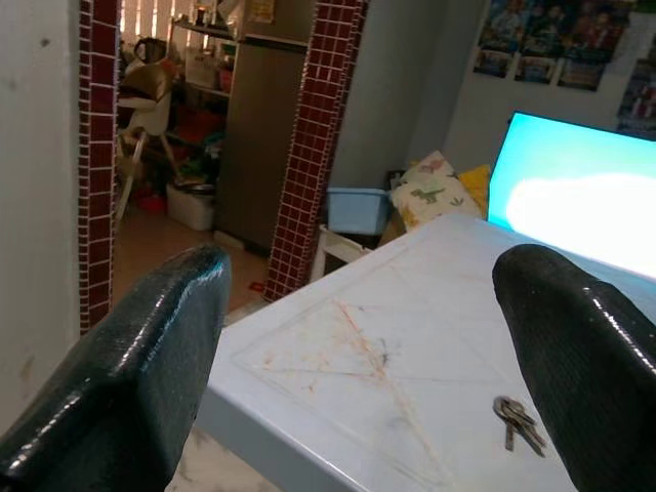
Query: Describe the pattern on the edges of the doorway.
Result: Small dark red tiles with pale grout lines
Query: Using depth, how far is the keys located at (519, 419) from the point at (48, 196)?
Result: Around 82.0 centimeters
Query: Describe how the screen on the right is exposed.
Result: Overexposed, with a washed-out white area
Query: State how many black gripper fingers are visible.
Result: There are two black gripper fingers visible.
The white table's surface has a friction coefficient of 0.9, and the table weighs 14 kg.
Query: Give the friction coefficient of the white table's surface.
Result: The friction coefficient of the white table's surface is 0.9.
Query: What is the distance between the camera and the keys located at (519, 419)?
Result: Around 30.2 centimeters
